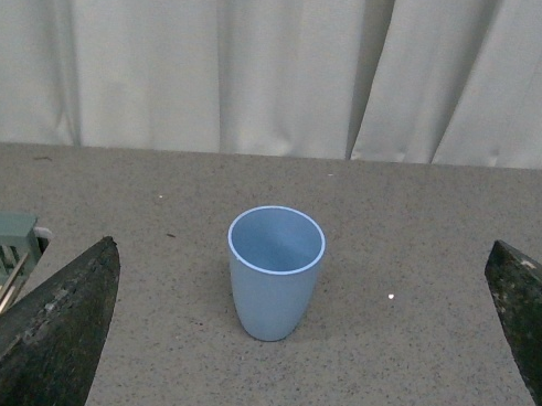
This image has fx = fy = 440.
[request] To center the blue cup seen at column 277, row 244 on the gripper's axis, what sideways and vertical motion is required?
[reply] Right 0.008 meters; down 0.196 meters.
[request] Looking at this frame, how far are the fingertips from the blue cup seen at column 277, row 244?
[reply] 0.312 meters.
